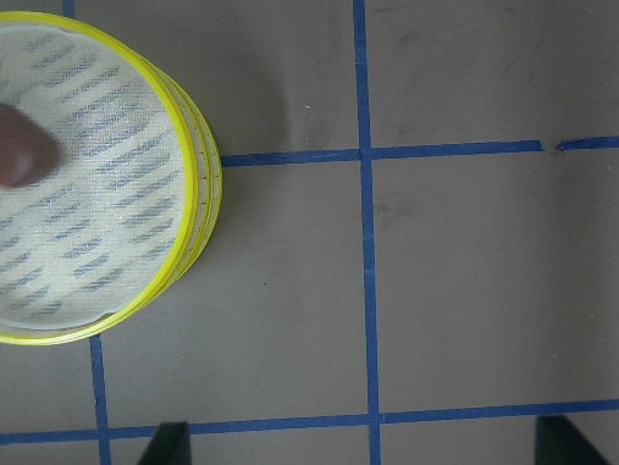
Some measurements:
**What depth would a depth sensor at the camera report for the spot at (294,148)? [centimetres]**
~48.4 centimetres.

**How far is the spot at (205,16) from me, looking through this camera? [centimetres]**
~47.0 centimetres.

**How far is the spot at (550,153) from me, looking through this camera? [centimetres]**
~48.6 centimetres.

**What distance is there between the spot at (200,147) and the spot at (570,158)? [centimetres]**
~31.4 centimetres.

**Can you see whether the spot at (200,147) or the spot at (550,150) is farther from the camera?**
The spot at (550,150).

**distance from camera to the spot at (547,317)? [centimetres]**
~50.5 centimetres.

